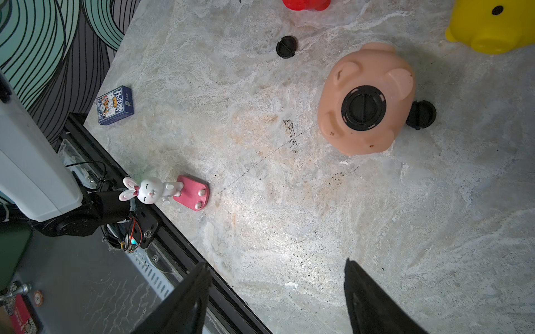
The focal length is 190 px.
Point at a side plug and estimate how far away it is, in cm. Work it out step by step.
Pixel: (421, 114)
Edges: (417, 129), (427, 101)
Apparent span = √((427 - 417)² + (129 - 101)²) = 30 px
Physical span ≈ 3.9 cm
Distance = focal length · physical span / apparent span = 190 · 3.9 / 30 = 24.7 cm
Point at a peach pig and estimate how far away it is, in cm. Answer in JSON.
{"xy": [373, 142], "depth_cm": 20.1}
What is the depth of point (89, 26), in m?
0.452
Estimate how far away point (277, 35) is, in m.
0.336
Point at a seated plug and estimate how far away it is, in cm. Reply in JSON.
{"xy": [363, 108], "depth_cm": 20.0}
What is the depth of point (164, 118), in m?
0.401
